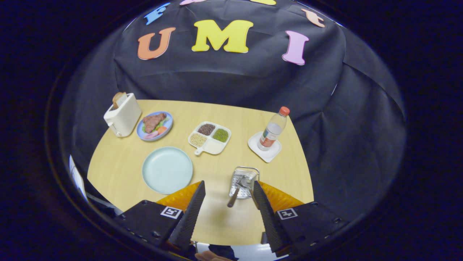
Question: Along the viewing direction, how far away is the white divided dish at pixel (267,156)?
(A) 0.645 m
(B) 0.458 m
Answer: B

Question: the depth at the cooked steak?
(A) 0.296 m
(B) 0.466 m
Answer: B

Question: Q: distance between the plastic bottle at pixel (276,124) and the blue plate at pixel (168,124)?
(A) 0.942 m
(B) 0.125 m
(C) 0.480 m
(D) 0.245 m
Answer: C

